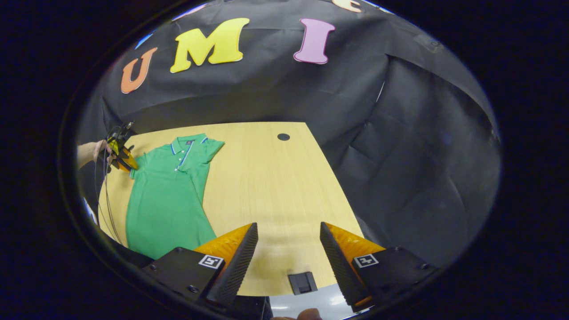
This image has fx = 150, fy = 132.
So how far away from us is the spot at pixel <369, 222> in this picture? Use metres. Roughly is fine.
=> 0.79 m or so.
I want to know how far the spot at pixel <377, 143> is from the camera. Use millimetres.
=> 662 mm.
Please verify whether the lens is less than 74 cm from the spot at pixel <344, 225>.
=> Yes
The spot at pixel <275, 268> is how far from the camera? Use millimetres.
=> Around 224 mm.
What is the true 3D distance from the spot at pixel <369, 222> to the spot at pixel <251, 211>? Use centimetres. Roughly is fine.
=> Approximately 89 cm.
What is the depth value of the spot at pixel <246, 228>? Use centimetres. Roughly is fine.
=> That's 13 cm.
